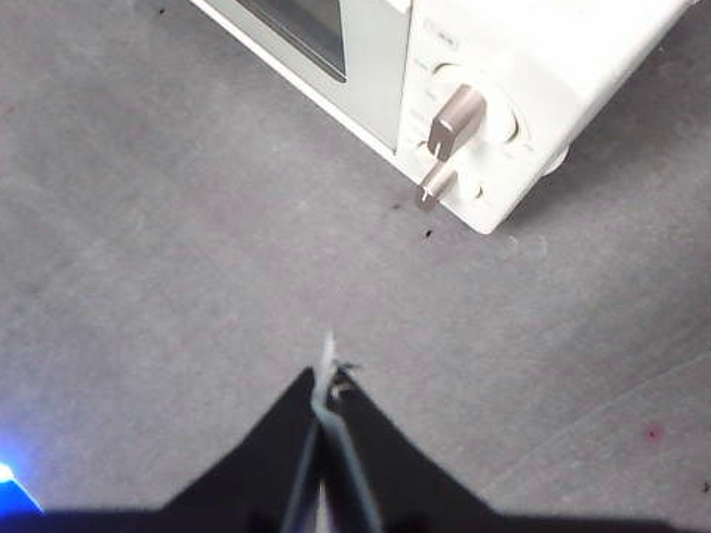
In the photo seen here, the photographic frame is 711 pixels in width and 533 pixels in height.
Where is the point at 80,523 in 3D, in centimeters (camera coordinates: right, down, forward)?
(-2.3, 2.2, 5.6)

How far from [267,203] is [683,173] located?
0.24 m

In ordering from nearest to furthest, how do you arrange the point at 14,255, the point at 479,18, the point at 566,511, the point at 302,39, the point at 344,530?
the point at 344,530, the point at 479,18, the point at 302,39, the point at 566,511, the point at 14,255

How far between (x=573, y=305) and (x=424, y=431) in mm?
110

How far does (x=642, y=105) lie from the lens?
40.4 cm

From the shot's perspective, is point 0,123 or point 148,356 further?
point 0,123

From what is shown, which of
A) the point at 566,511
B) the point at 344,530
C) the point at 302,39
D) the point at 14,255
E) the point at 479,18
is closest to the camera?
the point at 344,530

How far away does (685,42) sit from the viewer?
1.346 ft

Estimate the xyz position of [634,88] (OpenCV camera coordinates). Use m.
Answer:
(0.166, -0.106, 0.405)

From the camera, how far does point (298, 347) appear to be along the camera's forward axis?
0.38 meters

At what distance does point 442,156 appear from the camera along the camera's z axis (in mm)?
245

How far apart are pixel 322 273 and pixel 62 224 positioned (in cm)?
15.8

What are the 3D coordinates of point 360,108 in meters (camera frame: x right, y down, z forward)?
(0.003, -0.081, 0.339)

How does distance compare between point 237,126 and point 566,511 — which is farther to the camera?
point 237,126

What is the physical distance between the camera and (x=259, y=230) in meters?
0.39

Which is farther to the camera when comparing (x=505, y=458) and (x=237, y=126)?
(x=237, y=126)

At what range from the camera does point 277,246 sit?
390 millimetres

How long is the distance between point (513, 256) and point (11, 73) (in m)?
0.33

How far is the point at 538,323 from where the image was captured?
1.251 ft

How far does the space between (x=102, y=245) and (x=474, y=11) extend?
0.27 metres

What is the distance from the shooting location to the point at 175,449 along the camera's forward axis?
14.55 inches

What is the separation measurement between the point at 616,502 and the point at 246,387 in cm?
20.8

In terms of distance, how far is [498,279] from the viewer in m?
0.39
